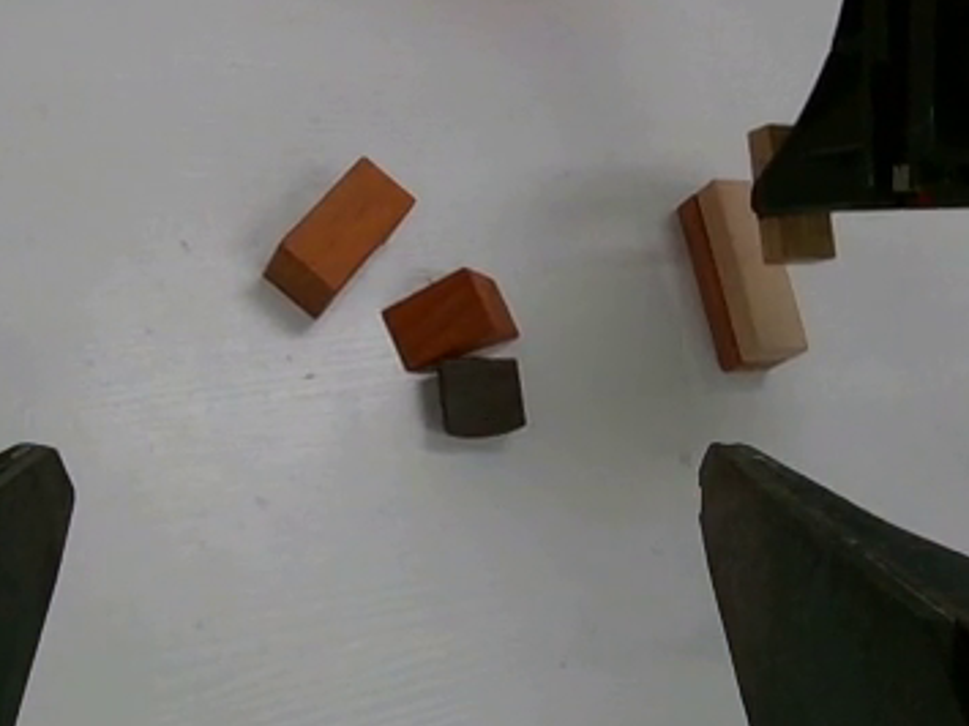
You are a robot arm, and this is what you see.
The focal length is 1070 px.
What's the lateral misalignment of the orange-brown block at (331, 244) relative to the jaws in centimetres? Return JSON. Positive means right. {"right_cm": -2.8}
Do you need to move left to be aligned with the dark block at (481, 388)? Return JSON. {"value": false}
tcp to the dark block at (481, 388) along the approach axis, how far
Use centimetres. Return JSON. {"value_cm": 18.2}
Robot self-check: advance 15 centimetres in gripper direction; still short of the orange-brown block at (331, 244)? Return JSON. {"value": true}
